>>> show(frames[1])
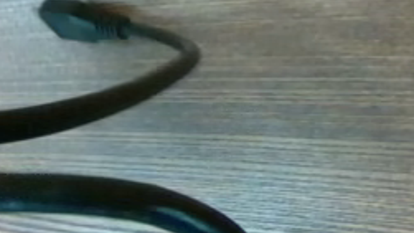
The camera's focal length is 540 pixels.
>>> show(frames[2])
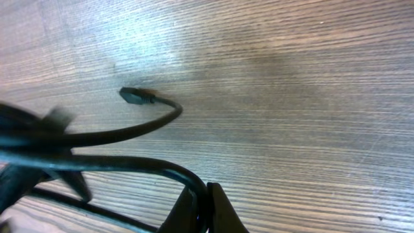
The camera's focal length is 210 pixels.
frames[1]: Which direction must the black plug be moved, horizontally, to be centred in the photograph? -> right
